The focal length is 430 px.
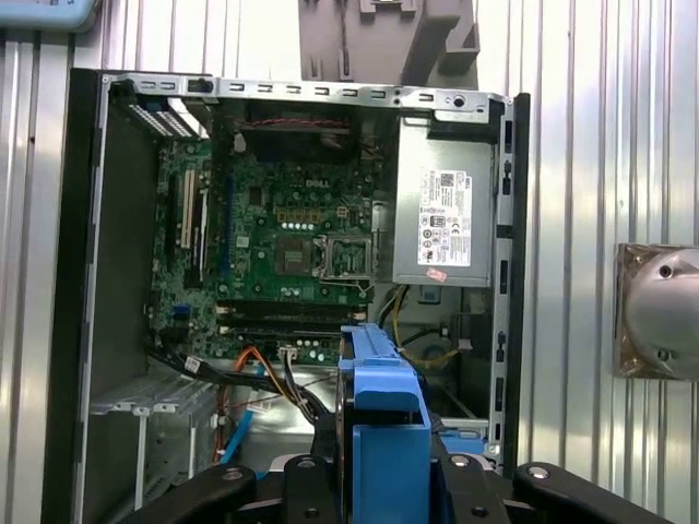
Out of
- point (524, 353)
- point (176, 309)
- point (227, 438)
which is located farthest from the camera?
point (524, 353)

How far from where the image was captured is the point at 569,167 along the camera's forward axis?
0.519m

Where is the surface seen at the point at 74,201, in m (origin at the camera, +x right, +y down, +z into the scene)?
(-0.208, -0.051, 0.327)

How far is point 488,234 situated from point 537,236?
7.92 inches

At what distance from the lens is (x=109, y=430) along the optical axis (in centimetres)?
40.0

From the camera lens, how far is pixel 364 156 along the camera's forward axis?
466mm

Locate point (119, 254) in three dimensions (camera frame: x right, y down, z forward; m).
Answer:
(-0.204, -0.012, 0.384)

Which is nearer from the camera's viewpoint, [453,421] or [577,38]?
[453,421]

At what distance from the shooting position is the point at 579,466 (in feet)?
1.672

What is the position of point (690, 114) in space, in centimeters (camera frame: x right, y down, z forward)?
(42.0, -18.9, 52.3)

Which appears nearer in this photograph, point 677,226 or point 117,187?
point 117,187

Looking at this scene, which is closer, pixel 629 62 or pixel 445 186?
pixel 445 186

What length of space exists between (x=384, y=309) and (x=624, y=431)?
0.327 m

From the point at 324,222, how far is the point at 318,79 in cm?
16.3

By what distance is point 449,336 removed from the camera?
497 millimetres

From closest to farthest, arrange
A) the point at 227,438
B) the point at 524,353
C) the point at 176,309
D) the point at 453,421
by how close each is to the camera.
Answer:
the point at 453,421 → the point at 227,438 → the point at 176,309 → the point at 524,353

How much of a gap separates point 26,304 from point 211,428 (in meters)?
0.283

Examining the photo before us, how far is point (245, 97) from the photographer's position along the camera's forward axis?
334mm

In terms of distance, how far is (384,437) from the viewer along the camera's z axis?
11.3cm

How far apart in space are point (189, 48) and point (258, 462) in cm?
49.4

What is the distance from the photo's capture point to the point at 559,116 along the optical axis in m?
0.520

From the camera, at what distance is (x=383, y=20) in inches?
20.10

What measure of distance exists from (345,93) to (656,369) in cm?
46.6
